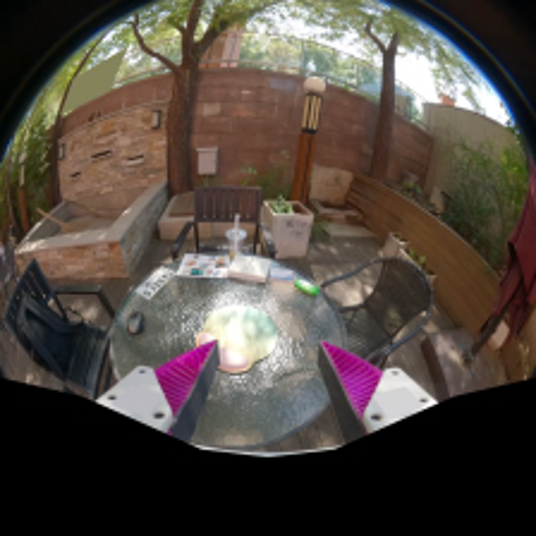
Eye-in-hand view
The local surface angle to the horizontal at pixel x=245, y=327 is 1 deg.
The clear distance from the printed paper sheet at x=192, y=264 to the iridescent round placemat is 17.7 cm.
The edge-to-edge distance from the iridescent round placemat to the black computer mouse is 17.8 cm.
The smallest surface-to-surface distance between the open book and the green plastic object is 11.0 cm.
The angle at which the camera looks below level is 35 deg.
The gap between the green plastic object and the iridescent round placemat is 18.6 cm.
